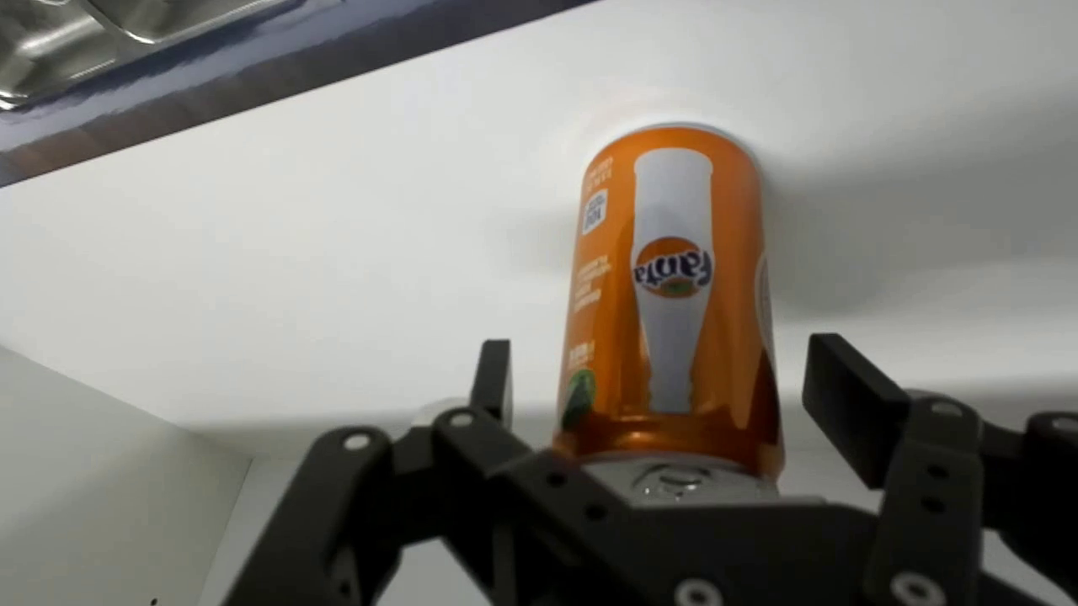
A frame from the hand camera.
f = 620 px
What distance separates the orange can from the camera?
14.8 centimeters
For a 2.6 centimeters opening, is the orange can narrow enough?
No
